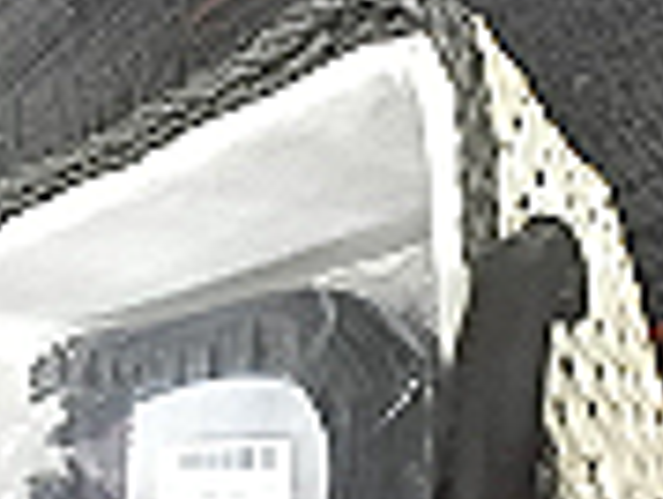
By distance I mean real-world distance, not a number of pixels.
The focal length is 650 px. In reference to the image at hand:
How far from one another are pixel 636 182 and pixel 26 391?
1.177ft

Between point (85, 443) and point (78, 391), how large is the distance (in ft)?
0.10

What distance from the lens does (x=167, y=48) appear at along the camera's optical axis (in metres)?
0.50

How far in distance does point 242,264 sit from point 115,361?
9.8cm

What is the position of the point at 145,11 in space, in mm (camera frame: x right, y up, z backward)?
(-149, 191, -525)

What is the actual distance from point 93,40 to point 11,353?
0.953 feet

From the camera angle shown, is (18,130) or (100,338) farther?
(18,130)

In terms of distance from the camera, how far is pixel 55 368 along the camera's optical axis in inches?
14.77

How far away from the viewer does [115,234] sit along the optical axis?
0.892 ft

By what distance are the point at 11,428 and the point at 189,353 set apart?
6.04 inches

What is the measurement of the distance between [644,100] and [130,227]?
0.23 metres

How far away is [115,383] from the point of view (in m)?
0.35

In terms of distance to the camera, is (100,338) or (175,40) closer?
(100,338)

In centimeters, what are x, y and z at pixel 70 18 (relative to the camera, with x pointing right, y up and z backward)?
(-23.2, 20.6, -58.4)

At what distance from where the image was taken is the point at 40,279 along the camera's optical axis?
30.8 cm

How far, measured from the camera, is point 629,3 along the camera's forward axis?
0.31 metres

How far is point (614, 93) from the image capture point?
304 millimetres

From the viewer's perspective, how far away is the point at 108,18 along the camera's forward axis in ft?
1.81

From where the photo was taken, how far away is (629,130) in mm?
296

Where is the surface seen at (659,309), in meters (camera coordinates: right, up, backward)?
(0.141, -0.026, -0.277)
